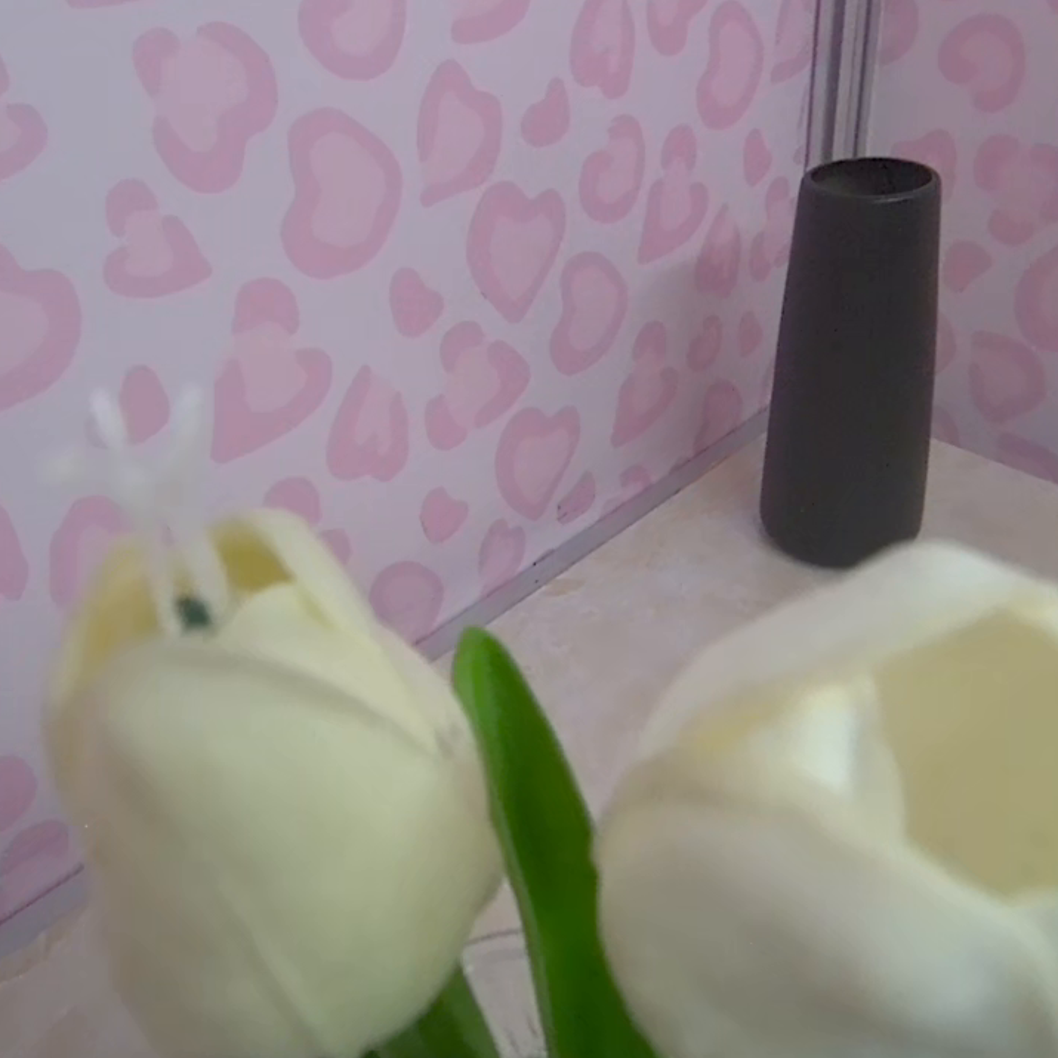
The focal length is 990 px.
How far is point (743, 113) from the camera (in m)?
0.667
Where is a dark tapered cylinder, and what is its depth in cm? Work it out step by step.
Pixel: (853, 381)
Opposite edges: (775, 354), (934, 369)
Apparent span = √((934 - 775)² + (369 - 354)²) = 160 px
Real span ≈ 8.7 cm
Depth = focal length · real span / apparent span = 990 · 8.7 / 160 = 53.8 cm
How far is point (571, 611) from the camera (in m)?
0.591
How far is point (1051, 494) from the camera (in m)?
0.653
